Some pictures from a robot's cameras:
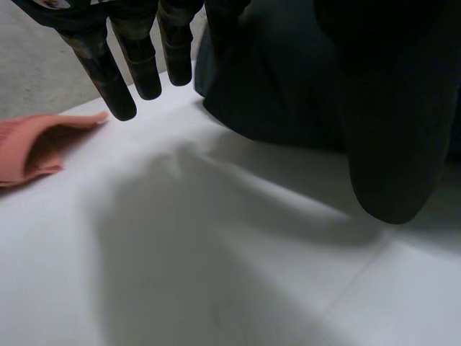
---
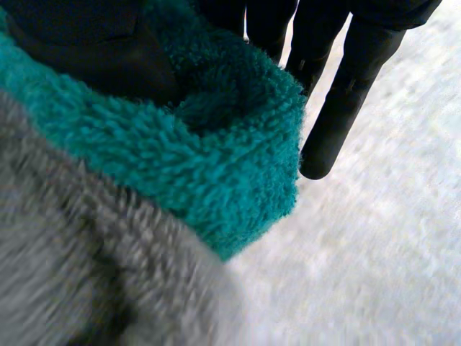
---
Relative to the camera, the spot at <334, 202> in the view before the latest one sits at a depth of 120 mm.
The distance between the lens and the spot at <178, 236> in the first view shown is 123 mm.
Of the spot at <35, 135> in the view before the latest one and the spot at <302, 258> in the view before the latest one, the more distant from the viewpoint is the spot at <35, 135> in the view before the latest one.
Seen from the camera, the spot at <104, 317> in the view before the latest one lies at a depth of 96 mm.
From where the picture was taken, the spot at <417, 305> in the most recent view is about 546 mm away.
